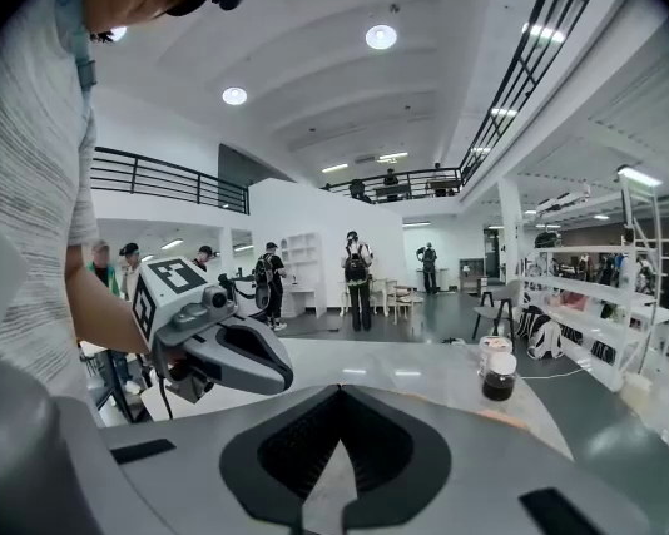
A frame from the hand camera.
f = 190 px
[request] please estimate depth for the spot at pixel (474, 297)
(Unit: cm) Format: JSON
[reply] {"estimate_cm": 412.3}
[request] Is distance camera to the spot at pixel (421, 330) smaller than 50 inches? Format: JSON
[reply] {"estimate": false}
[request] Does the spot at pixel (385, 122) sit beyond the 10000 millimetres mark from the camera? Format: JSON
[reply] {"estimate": false}
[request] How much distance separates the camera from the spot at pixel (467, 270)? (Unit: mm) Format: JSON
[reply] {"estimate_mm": 5062}
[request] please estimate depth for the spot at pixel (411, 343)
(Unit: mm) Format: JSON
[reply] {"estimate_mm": 684}
